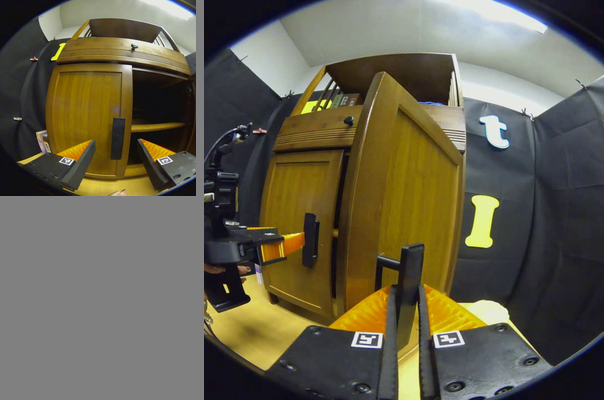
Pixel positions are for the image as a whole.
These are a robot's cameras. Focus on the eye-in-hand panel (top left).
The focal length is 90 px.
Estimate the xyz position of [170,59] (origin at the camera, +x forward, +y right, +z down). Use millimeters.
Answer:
(228, 281, -182)

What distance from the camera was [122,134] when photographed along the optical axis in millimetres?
191

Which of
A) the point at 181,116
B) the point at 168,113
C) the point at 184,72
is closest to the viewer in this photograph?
the point at 184,72

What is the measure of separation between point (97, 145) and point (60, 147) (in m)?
0.138

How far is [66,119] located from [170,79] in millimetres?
440

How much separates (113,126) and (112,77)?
16.2 centimetres

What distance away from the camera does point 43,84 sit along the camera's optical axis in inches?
29.17

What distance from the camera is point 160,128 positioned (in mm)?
221

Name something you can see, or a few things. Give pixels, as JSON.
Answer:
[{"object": "ceiling light", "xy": [168, 7]}]

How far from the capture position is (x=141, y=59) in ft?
0.798

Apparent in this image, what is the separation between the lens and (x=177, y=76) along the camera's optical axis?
0.228m

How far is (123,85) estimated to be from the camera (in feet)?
0.803

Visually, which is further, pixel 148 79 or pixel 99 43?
pixel 148 79

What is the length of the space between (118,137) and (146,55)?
1.052 feet

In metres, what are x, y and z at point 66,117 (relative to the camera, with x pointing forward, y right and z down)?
(0.256, -0.099, 0.067)

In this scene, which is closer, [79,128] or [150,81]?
[79,128]

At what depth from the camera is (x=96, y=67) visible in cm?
26.2

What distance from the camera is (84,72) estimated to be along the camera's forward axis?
0.883 ft
